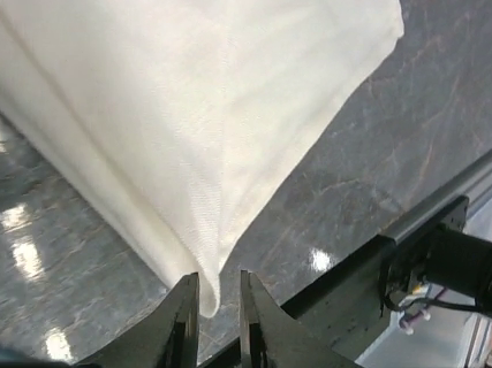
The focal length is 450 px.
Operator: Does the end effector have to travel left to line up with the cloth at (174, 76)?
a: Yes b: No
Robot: a: Yes
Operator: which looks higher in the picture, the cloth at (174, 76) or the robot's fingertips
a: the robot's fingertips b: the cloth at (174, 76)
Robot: b: the cloth at (174, 76)
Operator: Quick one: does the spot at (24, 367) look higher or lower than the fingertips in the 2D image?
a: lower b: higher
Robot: a: lower
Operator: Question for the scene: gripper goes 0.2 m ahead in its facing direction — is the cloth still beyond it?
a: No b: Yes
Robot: a: No
